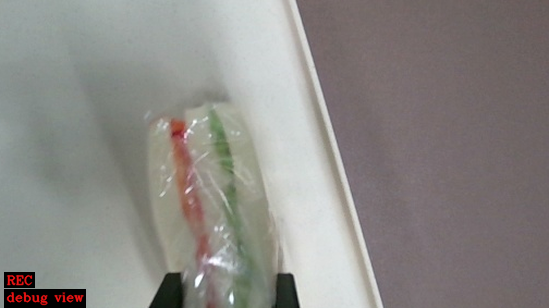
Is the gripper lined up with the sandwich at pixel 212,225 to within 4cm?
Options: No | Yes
Yes
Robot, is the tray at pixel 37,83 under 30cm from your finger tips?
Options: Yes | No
Yes
